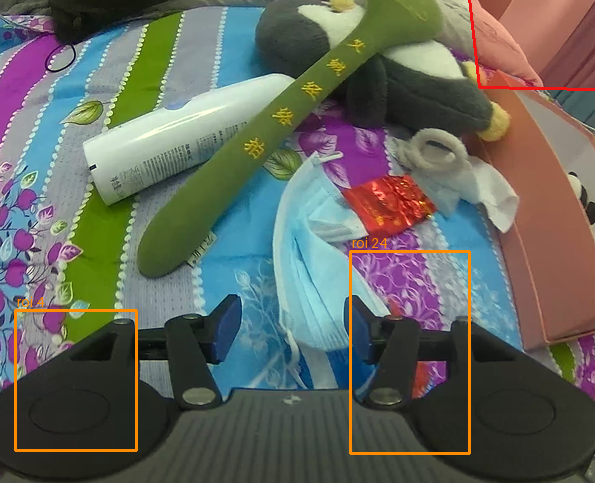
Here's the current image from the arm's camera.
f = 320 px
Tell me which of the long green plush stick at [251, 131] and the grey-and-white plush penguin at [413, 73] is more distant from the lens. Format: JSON {"estimate": "grey-and-white plush penguin"}
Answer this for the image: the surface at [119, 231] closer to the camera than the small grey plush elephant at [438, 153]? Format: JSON {"estimate": true}
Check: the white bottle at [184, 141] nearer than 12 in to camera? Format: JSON {"estimate": true}
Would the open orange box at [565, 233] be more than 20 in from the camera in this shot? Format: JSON {"estimate": false}
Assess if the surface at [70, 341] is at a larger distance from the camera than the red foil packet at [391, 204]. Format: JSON {"estimate": false}
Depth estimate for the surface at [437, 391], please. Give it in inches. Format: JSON {"estimate_in": 2.3}
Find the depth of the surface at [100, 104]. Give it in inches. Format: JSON {"estimate_in": 10.3}
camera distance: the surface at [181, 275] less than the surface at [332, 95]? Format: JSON {"estimate": true}
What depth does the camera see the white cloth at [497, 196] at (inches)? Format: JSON {"estimate_in": 12.7}
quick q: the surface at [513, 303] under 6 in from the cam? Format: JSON {"estimate": false}
